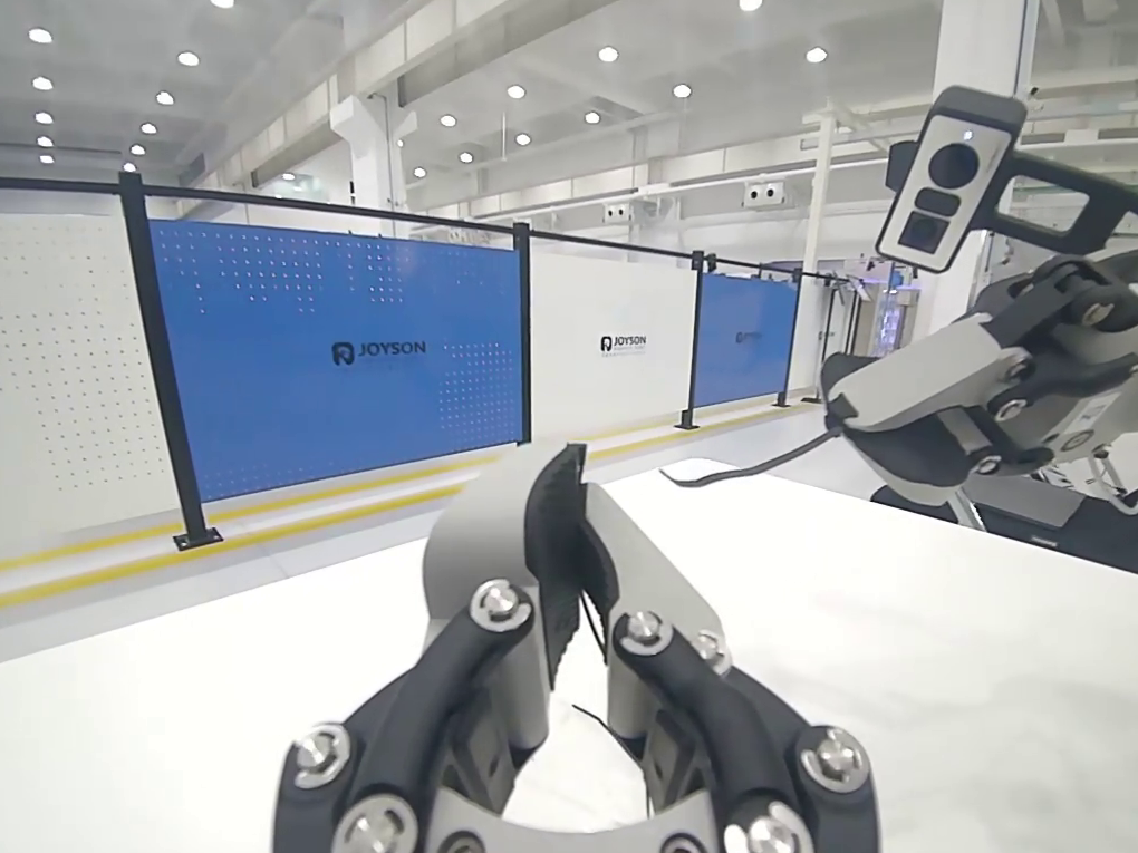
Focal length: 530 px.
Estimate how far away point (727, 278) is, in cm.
339.8
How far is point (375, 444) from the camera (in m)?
2.082
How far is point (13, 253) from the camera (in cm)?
125.5
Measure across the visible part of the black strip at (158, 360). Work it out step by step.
Physical size ~ 108.1 cm
Endpoints: (119, 181), (199, 546)
Size in the image = sqrt((199 - 119)**2 + (546 - 181)**2) = 374 px
